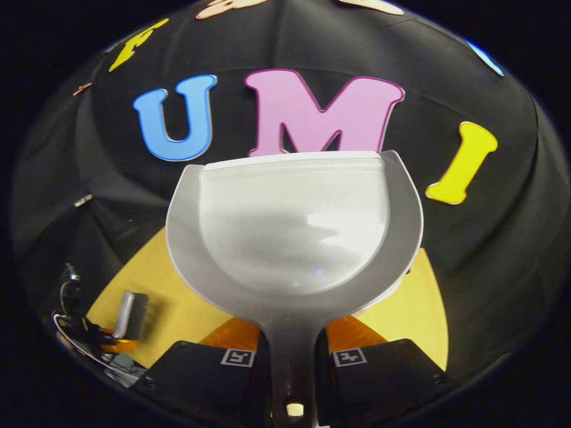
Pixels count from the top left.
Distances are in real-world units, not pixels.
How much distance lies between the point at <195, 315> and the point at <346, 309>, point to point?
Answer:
17.7 inches
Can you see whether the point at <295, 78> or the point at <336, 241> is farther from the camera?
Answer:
the point at <295, 78>
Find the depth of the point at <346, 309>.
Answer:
4.0 inches
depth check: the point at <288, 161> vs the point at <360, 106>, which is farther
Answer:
the point at <360, 106>
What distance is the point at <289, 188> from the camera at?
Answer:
6.5 inches
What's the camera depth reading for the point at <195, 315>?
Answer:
15.0 inches
